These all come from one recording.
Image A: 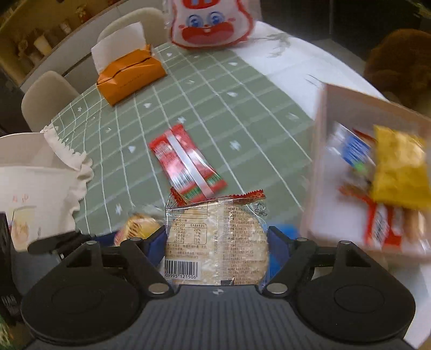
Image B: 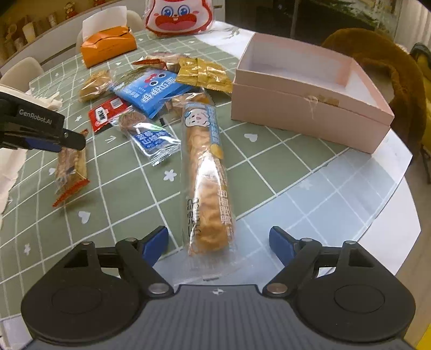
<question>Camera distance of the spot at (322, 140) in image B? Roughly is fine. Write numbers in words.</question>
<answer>Two hundred twenty millimetres.</answer>
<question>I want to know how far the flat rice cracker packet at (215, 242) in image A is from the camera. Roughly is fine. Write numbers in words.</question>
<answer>One hundred twenty-four millimetres.</answer>
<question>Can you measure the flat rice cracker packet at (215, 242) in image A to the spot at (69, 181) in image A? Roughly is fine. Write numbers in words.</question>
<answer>Three hundred forty-two millimetres.</answer>
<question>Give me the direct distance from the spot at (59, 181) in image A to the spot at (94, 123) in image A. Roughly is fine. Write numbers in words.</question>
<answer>One hundred seventy-four millimetres.</answer>
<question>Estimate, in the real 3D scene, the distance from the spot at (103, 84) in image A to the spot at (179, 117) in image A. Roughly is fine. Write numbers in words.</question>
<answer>Two hundred fifteen millimetres.</answer>
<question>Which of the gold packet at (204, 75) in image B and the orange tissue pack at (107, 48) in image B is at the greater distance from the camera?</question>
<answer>The orange tissue pack.</answer>
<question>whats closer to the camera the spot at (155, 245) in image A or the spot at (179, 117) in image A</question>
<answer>The spot at (155, 245) in image A.</answer>
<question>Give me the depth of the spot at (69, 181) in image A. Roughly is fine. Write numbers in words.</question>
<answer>Three hundred eleven millimetres.</answer>
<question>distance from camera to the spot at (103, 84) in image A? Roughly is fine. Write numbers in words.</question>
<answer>Three hundred fifty-eight millimetres.</answer>
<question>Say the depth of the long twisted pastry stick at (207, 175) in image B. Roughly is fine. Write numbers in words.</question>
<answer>One hundred fifty-seven millimetres.</answer>
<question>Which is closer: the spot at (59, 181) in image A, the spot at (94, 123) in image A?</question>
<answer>The spot at (59, 181) in image A.</answer>
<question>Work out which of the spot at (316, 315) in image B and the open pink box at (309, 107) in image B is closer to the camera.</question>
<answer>The spot at (316, 315) in image B.</answer>
